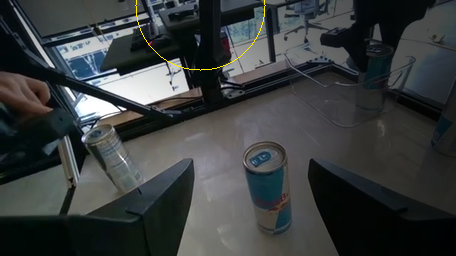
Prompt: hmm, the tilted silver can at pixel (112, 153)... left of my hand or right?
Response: Left.

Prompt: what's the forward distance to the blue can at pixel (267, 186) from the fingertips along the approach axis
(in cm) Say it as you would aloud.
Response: Thirteen centimetres.

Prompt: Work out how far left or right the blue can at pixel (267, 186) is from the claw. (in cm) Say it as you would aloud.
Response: Right: three centimetres.

